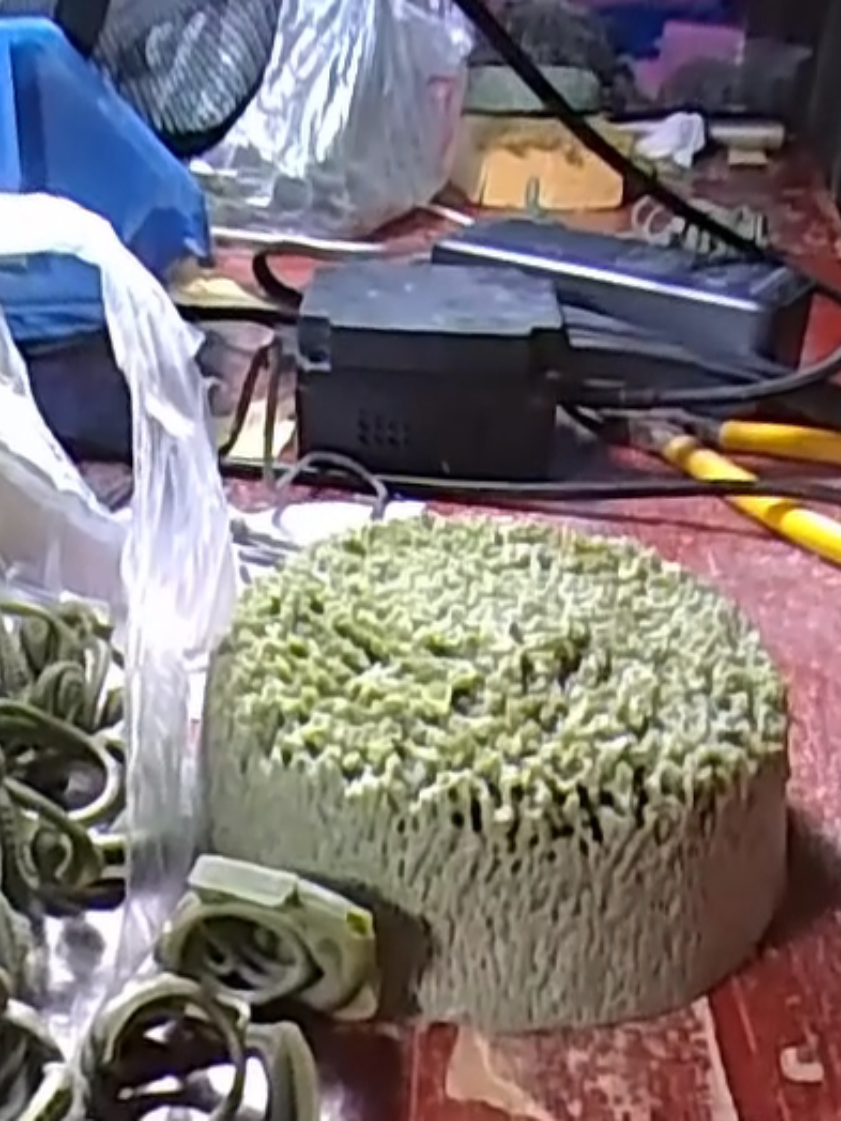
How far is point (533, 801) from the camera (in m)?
0.215
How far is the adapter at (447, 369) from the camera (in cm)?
41.0
